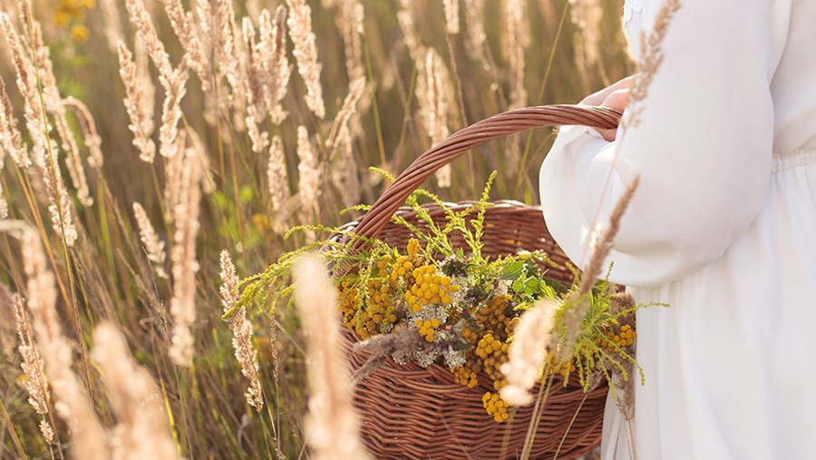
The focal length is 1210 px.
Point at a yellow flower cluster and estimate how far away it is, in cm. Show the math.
Location: (373, 310)
Edges: (340, 300), (395, 316)
Size in pixels = sqrt((395 - 340)^2 + (316 - 300)^2) = 57 px
Real size ≈ 7.1 cm
Depth = focal length * real size / size in pixels = 1210 * 7.1 / 57 = 150.7 cm
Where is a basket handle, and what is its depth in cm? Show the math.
Location: (476, 140)
Edges: (354, 229), (616, 111)
Size in pixels = sqrt((616 - 354)^2 + (229 - 111)^2) = 287 px
Real size ≈ 34.8 cm
Depth = focal length * real size / size in pixels = 1210 * 34.8 / 287 = 146.7 cm
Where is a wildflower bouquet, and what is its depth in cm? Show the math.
Location: (459, 300)
Edges: (248, 278), (633, 340)
Size in pixels = sqrt((633 - 248)^2 + (340 - 278)^2) = 390 px
Real size ≈ 47.9 cm
Depth = focal length * real size / size in pixels = 1210 * 47.9 / 390 = 148.6 cm
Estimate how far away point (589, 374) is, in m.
1.351
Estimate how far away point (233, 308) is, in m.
1.364
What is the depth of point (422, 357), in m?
1.420
